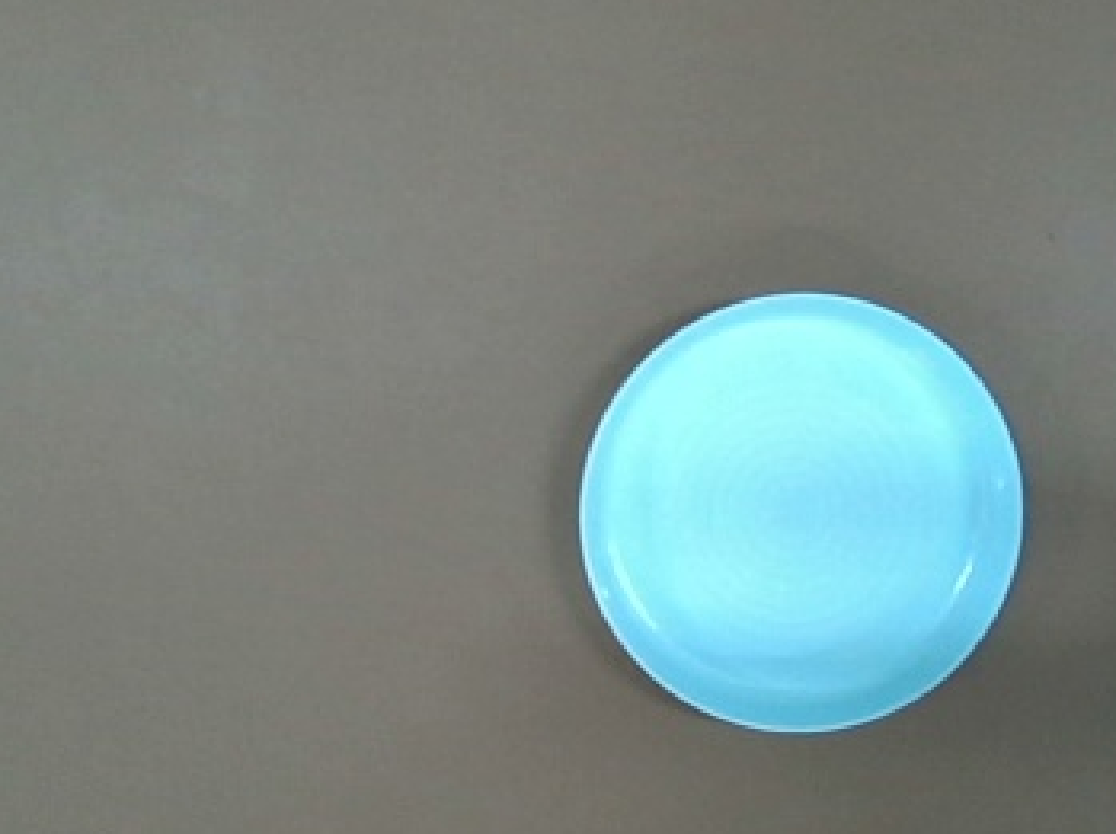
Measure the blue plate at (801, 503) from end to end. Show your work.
Actual size ≈ 18.6 cm
Opposite edges: (580, 512), (1021, 512)
Apparent size = 1021 − 580 = 441 px
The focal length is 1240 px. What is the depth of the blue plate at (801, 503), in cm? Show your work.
Depth = focal length × actual size ÷ apparent size = 1240 × 18.6 ÷ 441 = 52.3 cm
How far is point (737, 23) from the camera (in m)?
0.525
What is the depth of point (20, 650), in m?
0.546
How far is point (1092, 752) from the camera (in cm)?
54.6
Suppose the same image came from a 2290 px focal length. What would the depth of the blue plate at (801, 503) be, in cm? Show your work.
Depth = focal length × actual size ÷ apparent size = 2290 × 18.6 ÷ 441 = 96.6 cm
